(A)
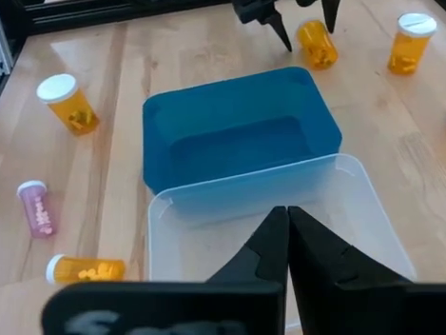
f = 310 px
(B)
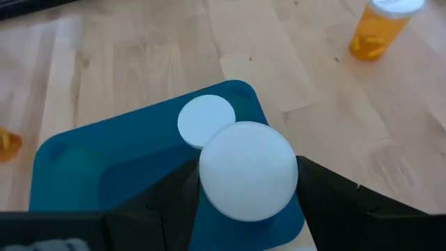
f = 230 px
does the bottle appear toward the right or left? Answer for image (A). left
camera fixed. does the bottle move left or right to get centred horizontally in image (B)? left
